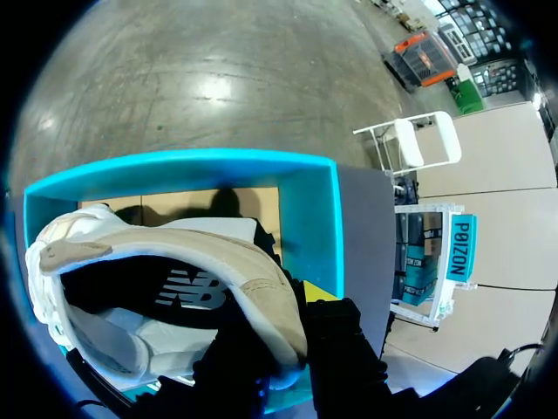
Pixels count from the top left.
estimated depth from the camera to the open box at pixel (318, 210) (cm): 18.6
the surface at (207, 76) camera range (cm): 91.4
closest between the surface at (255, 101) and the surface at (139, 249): surface at (139, 249)
